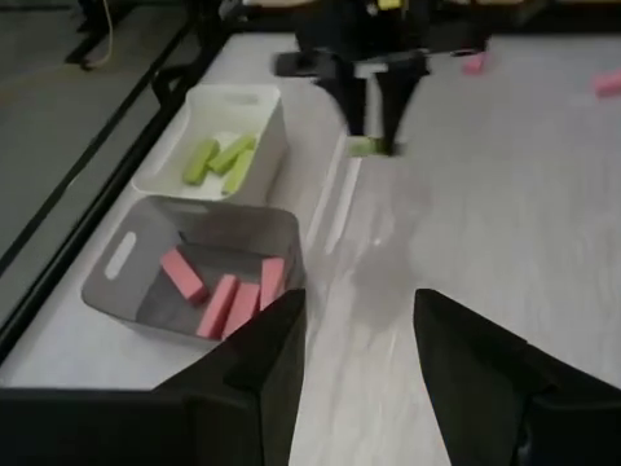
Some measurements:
i need the depth for the spot at pixel x=109, y=244
439 mm
how far away is the spot at pixel x=428, y=96 from the camera in this shot
616 mm
What distance is there between the spot at pixel x=109, y=244 and the spot at pixel x=329, y=416?
283 mm
the depth at the spot at pixel x=36, y=249?
1777 mm
Checking: how far is the spot at pixel x=496, y=60 from my camera right now?
638 mm
Compare the depth of the spot at pixel x=97, y=100 and the spot at pixel x=396, y=412. Which is farther?
the spot at pixel x=97, y=100
Looking at this photo, what's the depth of the spot at pixel x=329, y=416?
380 mm
